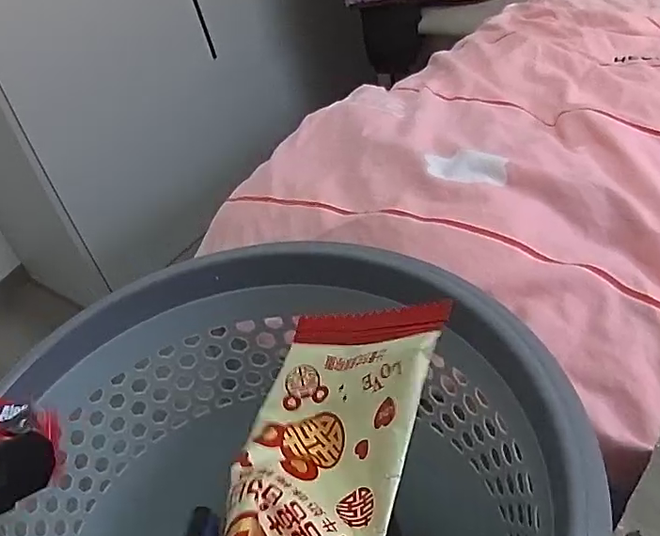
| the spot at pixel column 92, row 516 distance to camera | 273 millimetres. |
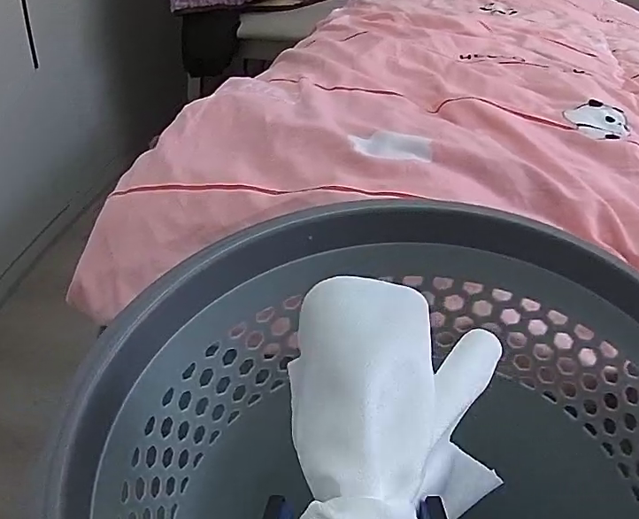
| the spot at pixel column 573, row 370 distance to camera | 244 millimetres. |
